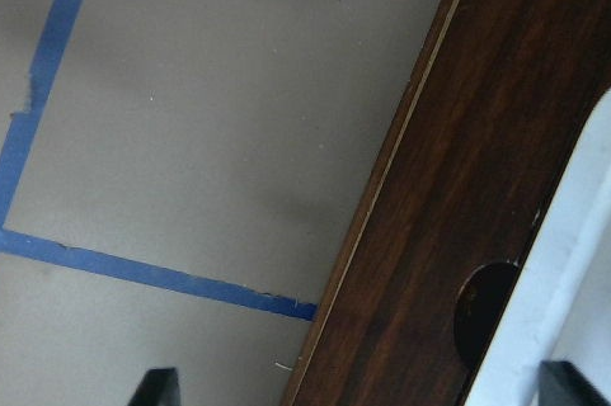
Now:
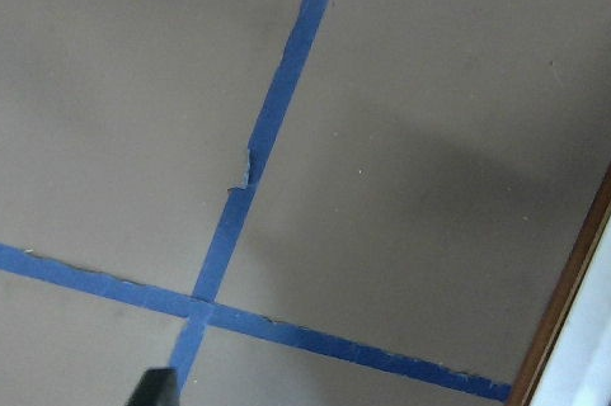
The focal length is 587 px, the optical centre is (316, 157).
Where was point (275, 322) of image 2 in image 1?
[69, 248]
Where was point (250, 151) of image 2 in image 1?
[32, 76]
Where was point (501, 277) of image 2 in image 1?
[300, 202]
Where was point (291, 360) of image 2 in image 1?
[90, 286]
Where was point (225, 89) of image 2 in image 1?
[0, 11]
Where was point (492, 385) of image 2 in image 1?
[297, 304]
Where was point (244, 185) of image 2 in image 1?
[28, 110]
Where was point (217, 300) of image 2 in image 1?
[6, 226]
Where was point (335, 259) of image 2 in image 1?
[131, 185]
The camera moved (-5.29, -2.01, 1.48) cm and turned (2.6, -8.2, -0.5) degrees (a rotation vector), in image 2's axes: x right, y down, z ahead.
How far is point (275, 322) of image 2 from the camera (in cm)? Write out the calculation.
In image 1: (69, 248)
Lens distortion: small
Corrected for the turn = (69, 248) rotated by (-2.6, 8.2, 0.5) degrees = (161, 269)
Disparity in x = 161 − 275 = -114 px
Pixels from centre = 161 − 316 = -155 px
Depth = (focal length × move right − pixels from centre × move ahead) ÷ disparity = (587 × (-5.29) − (-155) × 1.48) ÷ (-114) = (-3105.23 − (-229.4)) ÷ (-114) = -2875.83 ÷ (-114) = 25.2 cm
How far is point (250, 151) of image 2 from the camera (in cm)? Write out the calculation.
In image 1: (32, 76)
Lens distortion: small
Corrected for the turn = (32, 76) rotated by (-2.6, 8.2, 0.5) degrees = (131, 105)
Disparity in x = 131 − 250 = -119 px
Pixels from centre = 131 − 316 = -185 px
Depth = (focal length × move right − pixels from centre × move ahead) ÷ disparity = (587 × (-5.29) − (-185) × 1.48) ÷ (-119) = (-3105.23 − (-273.8)) ÷ (-119) = -2831.43 ÷ (-119) = 23.8 cm
